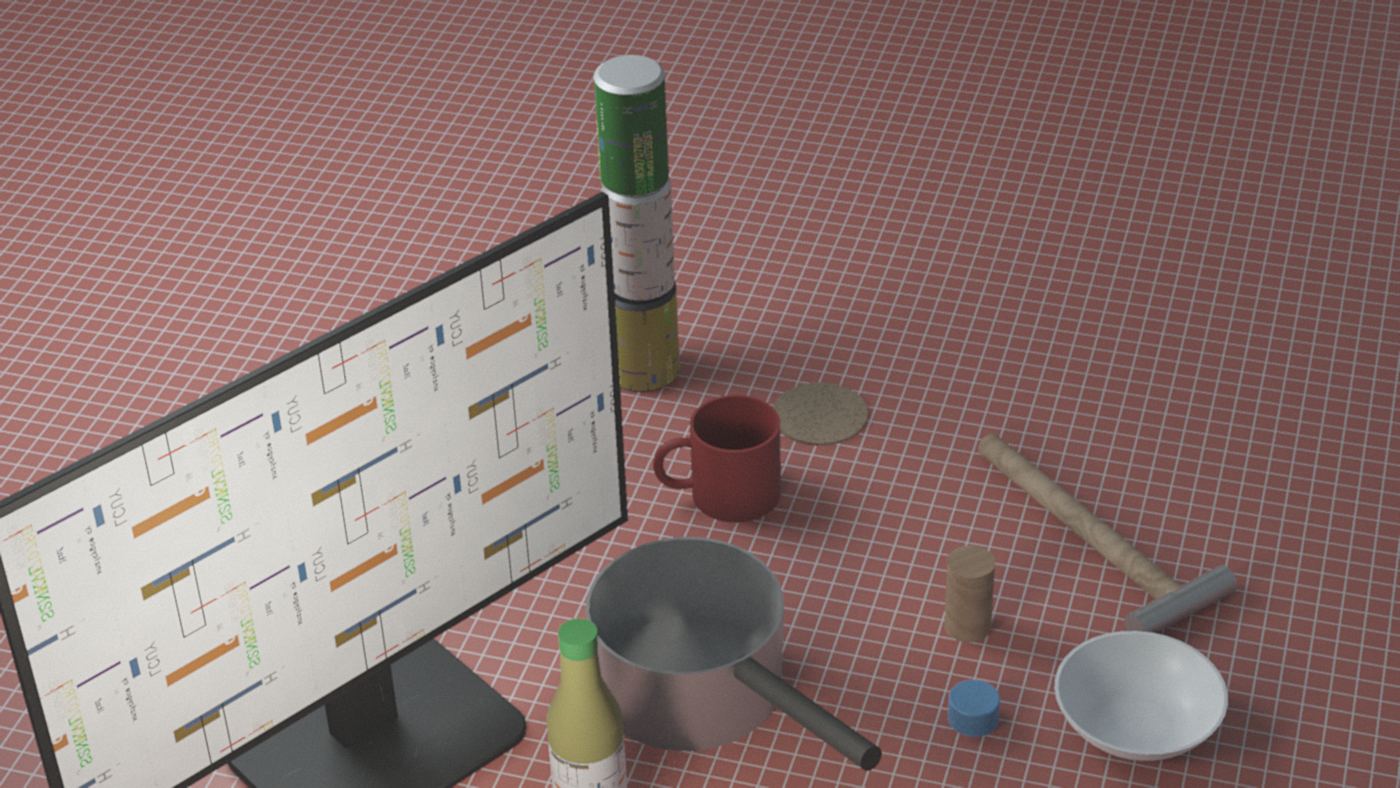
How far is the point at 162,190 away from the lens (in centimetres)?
282.1

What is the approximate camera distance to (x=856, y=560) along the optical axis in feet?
7.58

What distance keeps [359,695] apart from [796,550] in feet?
1.47

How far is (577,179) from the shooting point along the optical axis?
9.238 ft

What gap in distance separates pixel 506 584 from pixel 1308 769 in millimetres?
698

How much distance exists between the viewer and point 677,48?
3032 millimetres

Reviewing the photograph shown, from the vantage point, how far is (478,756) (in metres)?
2.12

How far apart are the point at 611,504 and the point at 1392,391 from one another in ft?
2.70

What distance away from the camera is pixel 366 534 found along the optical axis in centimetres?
200.5

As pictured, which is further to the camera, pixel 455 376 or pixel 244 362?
pixel 244 362

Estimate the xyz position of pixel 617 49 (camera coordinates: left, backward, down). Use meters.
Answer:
(0.100, -3.034, -0.419)

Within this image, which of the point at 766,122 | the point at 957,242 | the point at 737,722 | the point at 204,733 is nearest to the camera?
the point at 204,733

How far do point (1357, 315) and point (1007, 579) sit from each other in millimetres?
556

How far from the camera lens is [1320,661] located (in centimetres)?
219.4

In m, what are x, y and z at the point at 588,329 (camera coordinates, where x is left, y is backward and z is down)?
(0.093, -2.075, -0.054)

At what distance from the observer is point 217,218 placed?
2.77 metres

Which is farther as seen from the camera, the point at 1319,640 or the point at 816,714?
the point at 1319,640

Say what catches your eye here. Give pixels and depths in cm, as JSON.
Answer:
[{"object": "mug", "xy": [730, 458], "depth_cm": 230.7}, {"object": "cylinder", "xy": [969, 593], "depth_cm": 218.7}]
